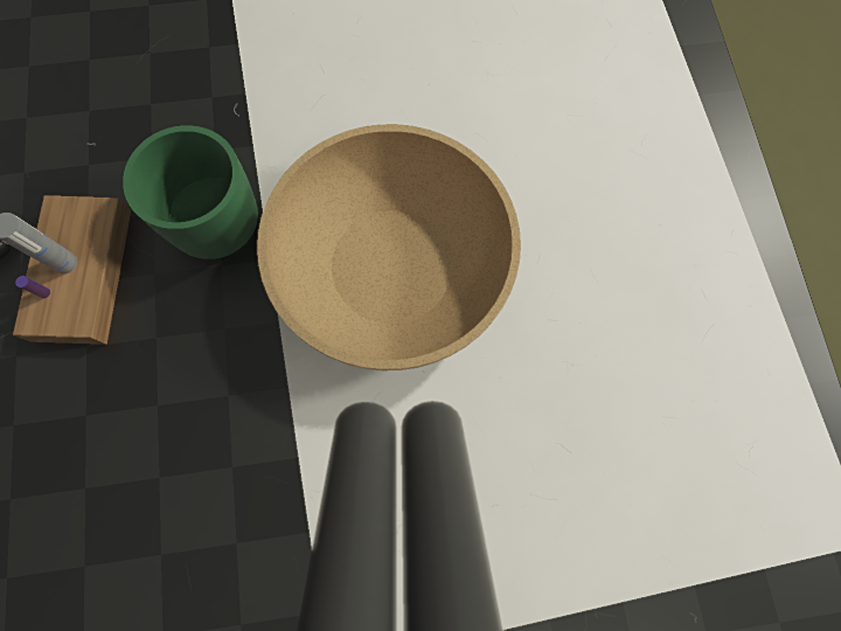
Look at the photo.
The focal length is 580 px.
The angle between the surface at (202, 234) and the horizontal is 89 deg.
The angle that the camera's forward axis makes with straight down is 15 deg.
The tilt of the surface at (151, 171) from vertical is 1 deg.
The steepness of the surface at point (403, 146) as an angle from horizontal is 74 deg.
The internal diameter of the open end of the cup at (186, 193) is 0.05m.
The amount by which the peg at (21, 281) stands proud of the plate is 0.02m.
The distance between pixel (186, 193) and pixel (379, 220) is 0.11m.
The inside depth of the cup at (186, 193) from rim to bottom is 0.04m.
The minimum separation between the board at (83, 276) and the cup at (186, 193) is 0.02m.
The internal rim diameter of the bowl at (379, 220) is 0.12m.
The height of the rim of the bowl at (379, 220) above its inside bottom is 0.04m.
